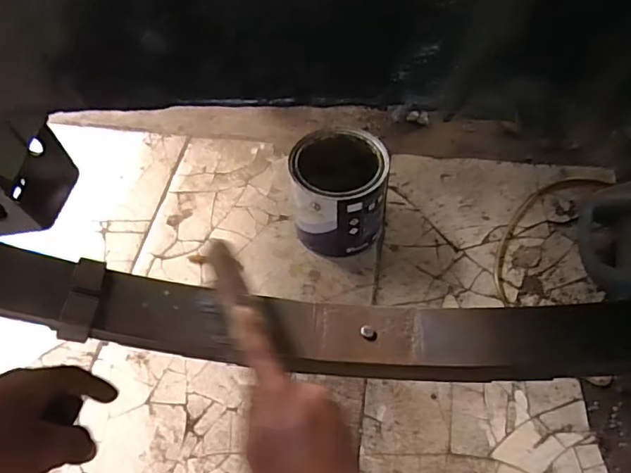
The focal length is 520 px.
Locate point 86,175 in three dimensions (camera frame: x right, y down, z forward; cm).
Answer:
(-40.7, -10.8, 91.9)

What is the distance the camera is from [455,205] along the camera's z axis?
878 mm

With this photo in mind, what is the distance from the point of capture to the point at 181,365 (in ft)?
2.461

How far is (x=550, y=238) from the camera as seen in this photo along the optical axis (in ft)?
2.730

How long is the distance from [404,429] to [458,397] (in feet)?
0.283

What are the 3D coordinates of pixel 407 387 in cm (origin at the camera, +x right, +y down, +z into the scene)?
(12.7, 20.9, 71.6)

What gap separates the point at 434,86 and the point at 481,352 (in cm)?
33.4

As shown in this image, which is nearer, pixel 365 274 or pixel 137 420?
pixel 137 420

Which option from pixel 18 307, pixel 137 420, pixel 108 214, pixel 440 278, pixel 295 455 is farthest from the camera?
pixel 108 214

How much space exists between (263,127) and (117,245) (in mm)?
353

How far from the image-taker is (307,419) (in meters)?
0.375

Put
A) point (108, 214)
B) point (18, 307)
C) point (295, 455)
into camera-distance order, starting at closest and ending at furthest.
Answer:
1. point (295, 455)
2. point (18, 307)
3. point (108, 214)

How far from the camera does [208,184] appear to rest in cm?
93.3

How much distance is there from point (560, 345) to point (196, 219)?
0.606 m

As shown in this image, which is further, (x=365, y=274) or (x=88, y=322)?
(x=365, y=274)

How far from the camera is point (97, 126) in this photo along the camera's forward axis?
1.015 m

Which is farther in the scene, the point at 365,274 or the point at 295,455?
the point at 365,274

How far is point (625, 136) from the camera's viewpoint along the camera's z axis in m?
0.879

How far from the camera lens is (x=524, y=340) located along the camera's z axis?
497 millimetres

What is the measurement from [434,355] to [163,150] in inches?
27.02

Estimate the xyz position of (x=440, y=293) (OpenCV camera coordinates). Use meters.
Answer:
(0.192, 0.087, 0.794)

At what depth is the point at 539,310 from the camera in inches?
19.50

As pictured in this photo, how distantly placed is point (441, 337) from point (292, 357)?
0.480 feet
